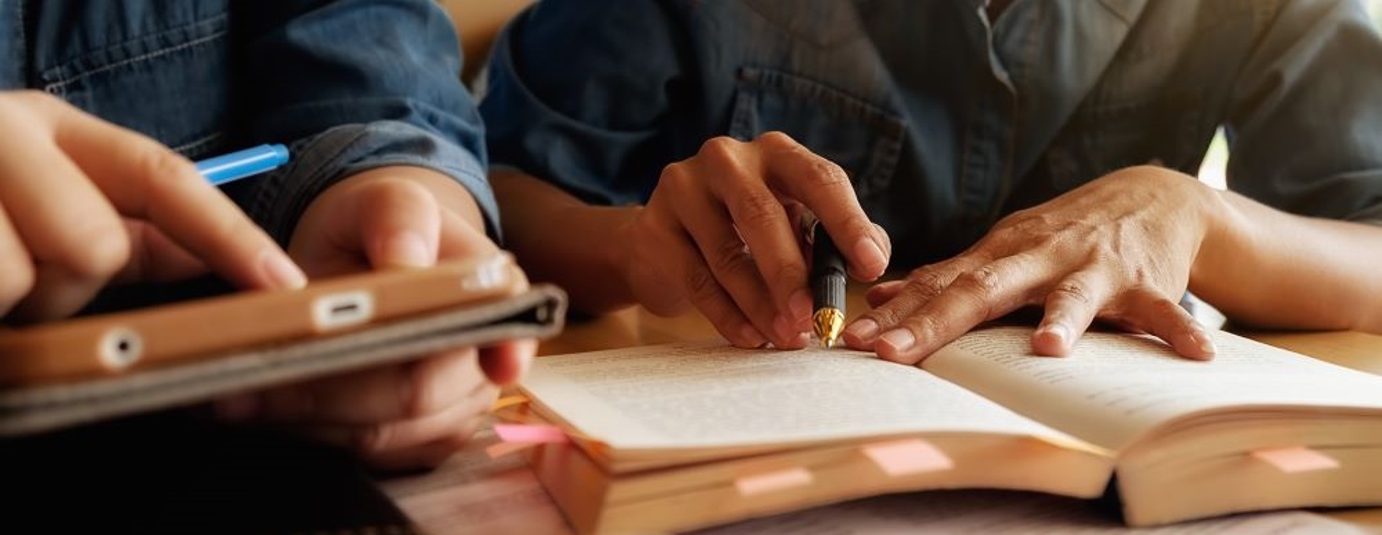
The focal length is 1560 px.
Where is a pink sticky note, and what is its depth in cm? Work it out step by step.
Position in the image: (908, 456)
Edge pixels: (864, 452), (954, 463)
Apparent size = √((954 - 864)² + (463 - 452)²) = 91 px
Real size ≈ 3.1 cm
Depth = focal length × real size / apparent size = 1560 × 3.1 / 91 = 53.1 cm
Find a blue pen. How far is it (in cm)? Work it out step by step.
Position in the image: (242, 163)
Edge pixels: (198, 170), (286, 154)
Apparent size = √((286 - 198)² + (170 - 154)²) = 89 px
Real size ≈ 3.9 cm
Depth = focal length × real size / apparent size = 1560 × 3.9 / 89 = 68.4 cm
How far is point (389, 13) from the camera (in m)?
0.813
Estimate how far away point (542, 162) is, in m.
0.975
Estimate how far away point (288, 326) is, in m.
0.430
